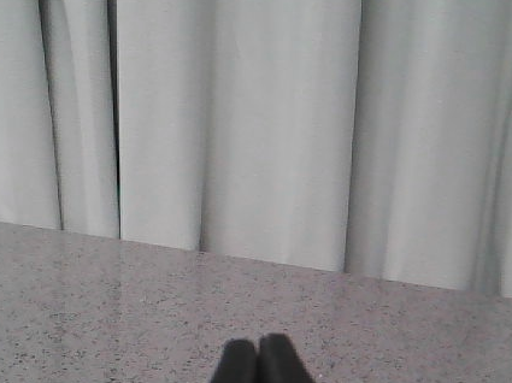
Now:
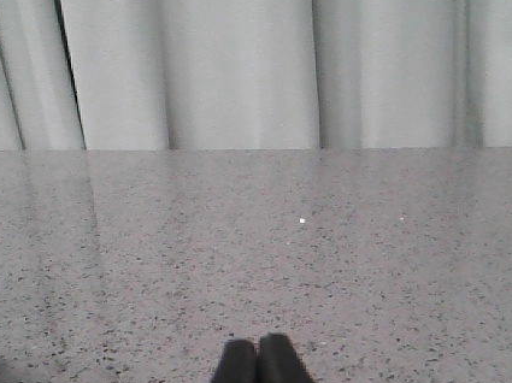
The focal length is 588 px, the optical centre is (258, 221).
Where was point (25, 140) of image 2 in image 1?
[65, 221]
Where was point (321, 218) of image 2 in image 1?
[337, 375]
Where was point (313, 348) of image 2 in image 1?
out of view
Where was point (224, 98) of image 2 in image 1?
[258, 210]
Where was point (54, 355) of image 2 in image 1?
out of view
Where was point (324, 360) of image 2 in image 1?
out of view
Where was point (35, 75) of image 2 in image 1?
[84, 166]
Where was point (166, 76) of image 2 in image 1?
[206, 183]
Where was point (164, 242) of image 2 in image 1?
out of view
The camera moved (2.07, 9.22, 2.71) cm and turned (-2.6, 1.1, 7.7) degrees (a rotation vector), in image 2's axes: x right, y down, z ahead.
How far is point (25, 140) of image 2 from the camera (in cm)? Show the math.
Same point in image 1: (65, 221)
Lens distortion: small
Corrected for the turn = (65, 221) rotated by (2.6, -1.1, -7.7) degrees = (52, 221)
Disparity in y = 221 − 140 = 81 px
Pixels from centre = 221 − 221 = 0 px
Depth = (focal length × move down − pixels from centre × move ahead) ÷ disparity = (588 × 9.22 − 0 × 2.71) ÷ 81 = (5421.36 − 0) ÷ 81 = 5421.36 ÷ 81 = 66.9 cm
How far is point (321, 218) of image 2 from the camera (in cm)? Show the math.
Same point in image 1: (337, 375)
Lens distortion: small
Corrected for the turn = (337, 375) rotated by (2.6, -1.1, -7.7) degrees = (343, 336)
Disparity in y = 336 − 218 = 118 px
Pixels from centre = 336 − 221 = 115 px
Depth = (focal length × move down − pixels from centre × move ahead) ÷ disparity = (588 × 9.22 − 115 × 2.71) ÷ 118 = (5421.36 − 311.65) ÷ 118 = 5109.71 ÷ 118 = 43.3 cm
